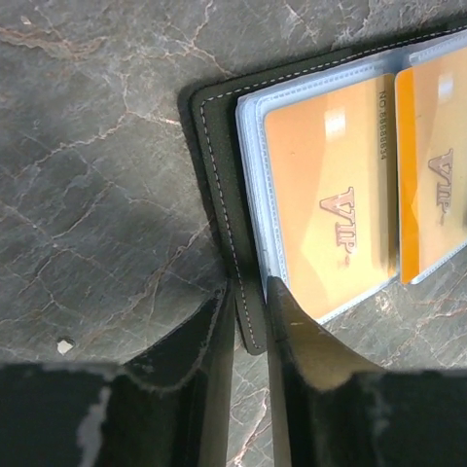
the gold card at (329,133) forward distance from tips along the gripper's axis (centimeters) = 3.2
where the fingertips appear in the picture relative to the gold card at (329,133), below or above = below
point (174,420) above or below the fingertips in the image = below
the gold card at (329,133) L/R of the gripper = right
